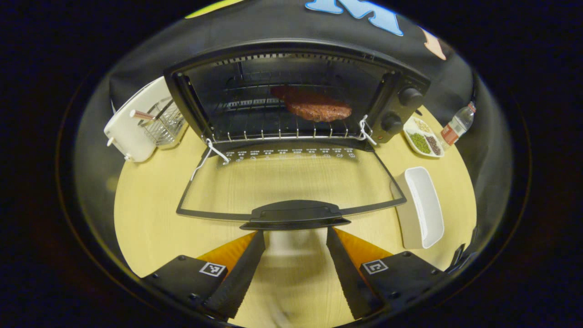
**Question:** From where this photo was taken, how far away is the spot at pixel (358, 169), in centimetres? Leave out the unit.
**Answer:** 23.0

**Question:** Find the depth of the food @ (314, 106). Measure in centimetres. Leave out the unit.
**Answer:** 18.2

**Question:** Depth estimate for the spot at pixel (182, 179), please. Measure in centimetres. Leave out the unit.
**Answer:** 22.1

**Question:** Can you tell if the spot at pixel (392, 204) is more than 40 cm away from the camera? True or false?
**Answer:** false

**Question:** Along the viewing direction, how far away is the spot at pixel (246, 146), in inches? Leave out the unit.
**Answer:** 9.8

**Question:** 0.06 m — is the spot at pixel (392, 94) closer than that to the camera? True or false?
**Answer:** false

